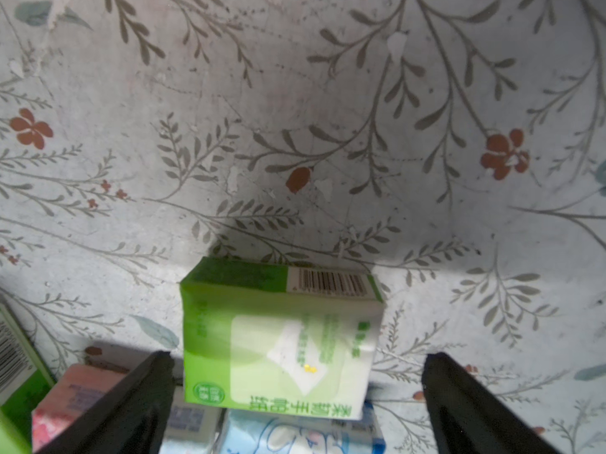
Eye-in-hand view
Measuring in pixels up from the bottom edge of the photo, is the lime green packet at (x=282, y=327) at a lesser height than the light blue cartoon-printed packet at (x=260, y=436)? no
If the photo is revealed on screen with a downward wipe, which of the light blue cartoon-printed packet at (x=260, y=436) or the lime green packet at (x=282, y=327) shows up first? the lime green packet
